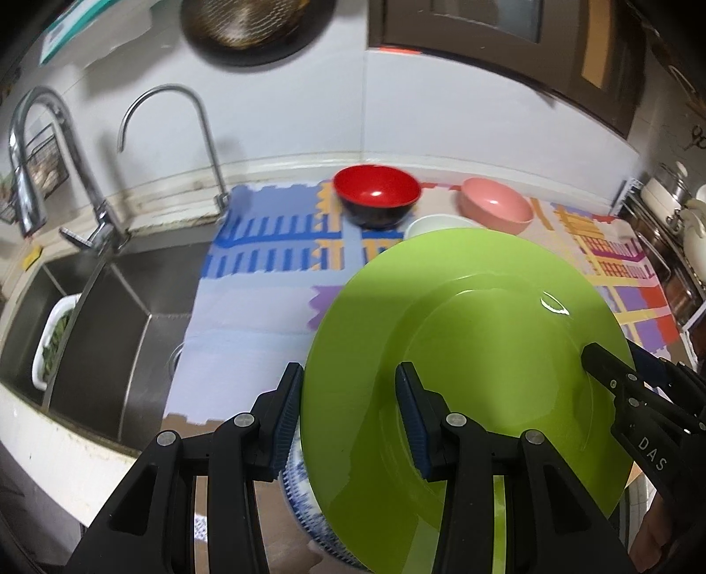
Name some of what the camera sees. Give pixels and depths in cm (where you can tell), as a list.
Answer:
- steel sink [110,318]
- red bowl [375,188]: 36.5 cm
- white bowl [430,225]
- pink bowl [494,210]
- big green plate [468,375]: 12.8 cm
- blue-and-white patterned dish [300,490]

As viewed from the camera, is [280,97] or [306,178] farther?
[306,178]

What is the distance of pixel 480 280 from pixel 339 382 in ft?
0.339

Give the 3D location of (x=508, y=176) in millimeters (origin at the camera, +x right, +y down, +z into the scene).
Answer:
(304, -237, 416)

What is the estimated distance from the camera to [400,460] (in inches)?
3.94

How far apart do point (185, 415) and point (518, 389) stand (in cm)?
26.4

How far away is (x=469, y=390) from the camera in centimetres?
12.4

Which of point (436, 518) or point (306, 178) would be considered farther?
point (306, 178)

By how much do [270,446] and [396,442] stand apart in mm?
58

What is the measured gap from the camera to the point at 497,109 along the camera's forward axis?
0.318 meters

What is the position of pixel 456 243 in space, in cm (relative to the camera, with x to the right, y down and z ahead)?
(6.5, -3.5, 15.3)

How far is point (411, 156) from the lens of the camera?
1.319ft

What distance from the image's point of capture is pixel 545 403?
116 millimetres

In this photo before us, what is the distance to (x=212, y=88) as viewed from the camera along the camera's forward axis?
0.898 feet

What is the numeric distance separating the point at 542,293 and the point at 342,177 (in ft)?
0.938

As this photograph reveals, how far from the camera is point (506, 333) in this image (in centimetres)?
13.9

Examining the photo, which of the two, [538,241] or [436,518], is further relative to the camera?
[538,241]

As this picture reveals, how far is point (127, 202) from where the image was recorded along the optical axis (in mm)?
387
